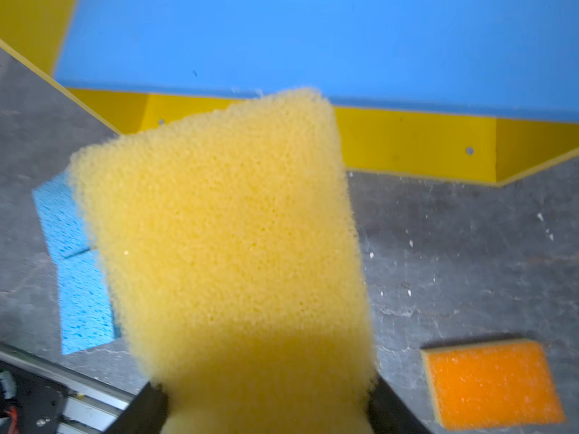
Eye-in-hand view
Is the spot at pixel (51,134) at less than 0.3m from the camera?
no
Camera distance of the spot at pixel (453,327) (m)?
0.30m
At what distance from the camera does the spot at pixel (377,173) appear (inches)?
13in
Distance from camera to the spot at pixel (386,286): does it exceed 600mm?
no
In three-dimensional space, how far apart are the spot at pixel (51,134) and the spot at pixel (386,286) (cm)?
56cm
